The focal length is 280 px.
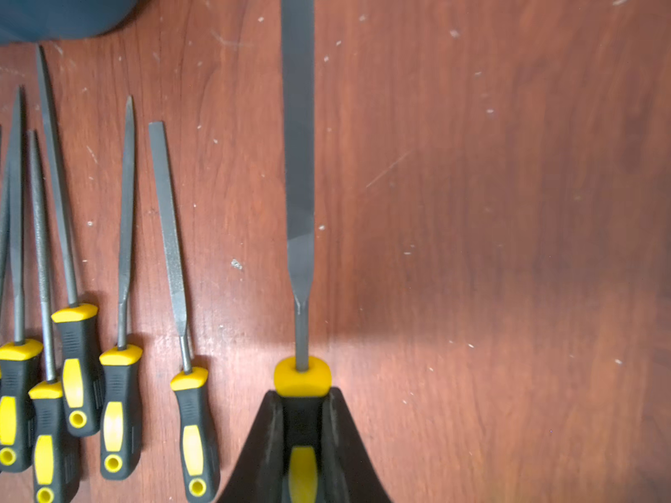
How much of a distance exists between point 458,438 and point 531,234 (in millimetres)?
110

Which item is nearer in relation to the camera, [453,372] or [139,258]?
[139,258]

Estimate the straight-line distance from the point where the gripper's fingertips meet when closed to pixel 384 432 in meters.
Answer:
0.085

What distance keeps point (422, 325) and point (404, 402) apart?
0.041 metres

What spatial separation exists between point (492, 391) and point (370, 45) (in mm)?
179

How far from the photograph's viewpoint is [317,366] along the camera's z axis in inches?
3.30

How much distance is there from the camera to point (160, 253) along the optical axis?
0.438 ft

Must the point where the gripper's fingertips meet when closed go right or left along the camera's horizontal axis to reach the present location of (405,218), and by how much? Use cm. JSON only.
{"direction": "right", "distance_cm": 4.4}

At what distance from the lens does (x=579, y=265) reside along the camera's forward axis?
16.3 centimetres

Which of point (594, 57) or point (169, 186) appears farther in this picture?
point (594, 57)

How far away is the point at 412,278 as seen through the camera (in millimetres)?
152

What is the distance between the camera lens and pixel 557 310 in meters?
0.165

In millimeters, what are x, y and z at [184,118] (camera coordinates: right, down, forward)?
(-73, -59, 127)

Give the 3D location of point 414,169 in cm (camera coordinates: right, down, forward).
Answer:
(3.9, -3.8, 14.6)

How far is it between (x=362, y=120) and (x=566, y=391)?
6.97 inches

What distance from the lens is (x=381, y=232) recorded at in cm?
14.7

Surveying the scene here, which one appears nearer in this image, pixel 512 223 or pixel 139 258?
pixel 139 258

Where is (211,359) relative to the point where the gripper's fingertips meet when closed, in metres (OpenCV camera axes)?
(-0.056, 0.003, 0.048)

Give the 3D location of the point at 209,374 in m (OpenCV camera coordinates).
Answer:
(-0.067, 0.060, 0.144)

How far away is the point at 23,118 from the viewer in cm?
11.7

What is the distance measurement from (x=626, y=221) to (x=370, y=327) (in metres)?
0.143

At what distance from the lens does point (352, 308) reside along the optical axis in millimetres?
149

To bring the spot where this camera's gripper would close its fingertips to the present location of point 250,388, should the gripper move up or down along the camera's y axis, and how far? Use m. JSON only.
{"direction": "down", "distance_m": 0.019}

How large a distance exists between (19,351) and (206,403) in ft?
0.307

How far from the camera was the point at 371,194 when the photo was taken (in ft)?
0.473
